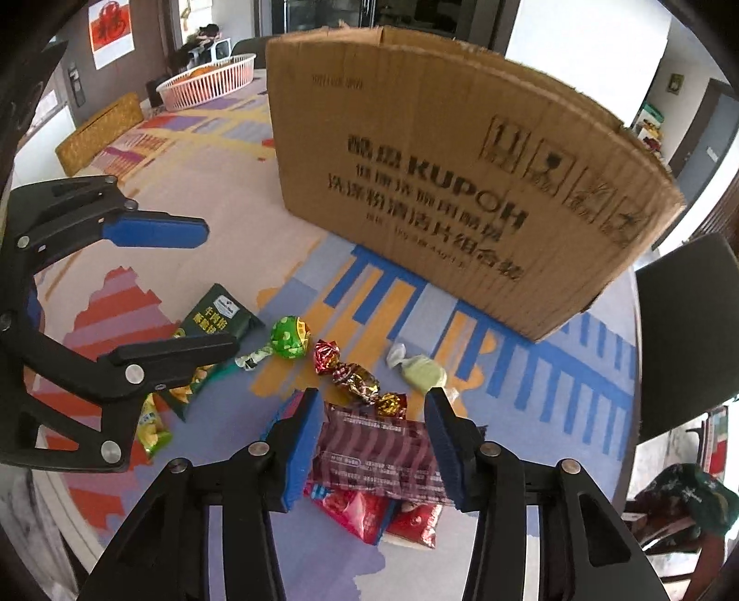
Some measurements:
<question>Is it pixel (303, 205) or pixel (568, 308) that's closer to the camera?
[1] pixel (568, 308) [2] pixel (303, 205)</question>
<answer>1</answer>
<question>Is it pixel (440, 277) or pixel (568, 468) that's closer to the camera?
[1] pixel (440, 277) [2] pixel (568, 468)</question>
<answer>2</answer>
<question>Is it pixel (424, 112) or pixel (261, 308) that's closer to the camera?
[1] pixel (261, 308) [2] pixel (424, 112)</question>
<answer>2</answer>
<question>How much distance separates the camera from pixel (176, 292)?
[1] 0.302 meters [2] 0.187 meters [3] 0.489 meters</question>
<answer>2</answer>
